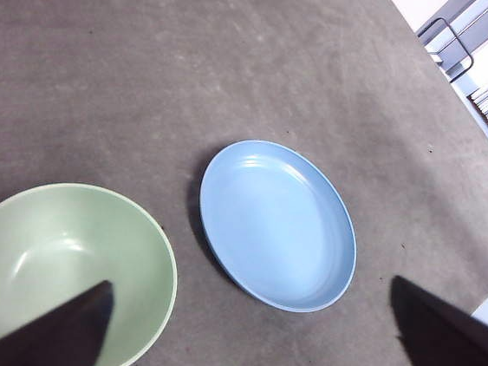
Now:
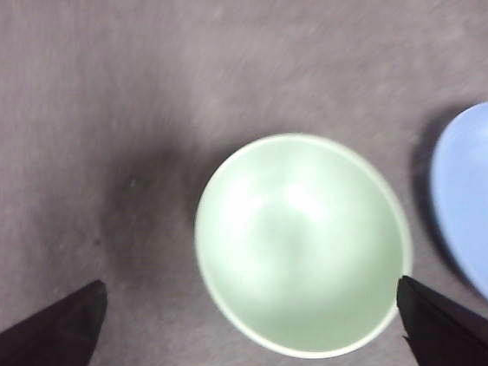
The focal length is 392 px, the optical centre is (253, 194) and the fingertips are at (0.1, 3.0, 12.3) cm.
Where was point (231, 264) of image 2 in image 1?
[7, 318]
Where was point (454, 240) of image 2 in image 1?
[220, 257]
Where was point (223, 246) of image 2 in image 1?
out of view
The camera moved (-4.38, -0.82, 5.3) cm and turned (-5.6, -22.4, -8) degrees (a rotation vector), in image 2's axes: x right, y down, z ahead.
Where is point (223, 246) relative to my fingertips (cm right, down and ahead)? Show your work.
In image 1: out of view, so can't triangulate
Depth ≈ 26.8 cm
Right of the camera = (x − centre x) × depth ÷ focal length = (223 − 253) × 26.8 ÷ 392 = -2.1 cm
Down from the camera = (y − centre y) × depth ÷ focal length = (246 − 194) × 26.8 ÷ 392 = 3.6 cm
Offset = (right, down, depth) − fingertips = (-2.1, 3.6, 26.8) − (0.1, 3.0, 12.3) = (-2.2, 0.6, 14.5) cm
Is that point where the fingertips would close? no
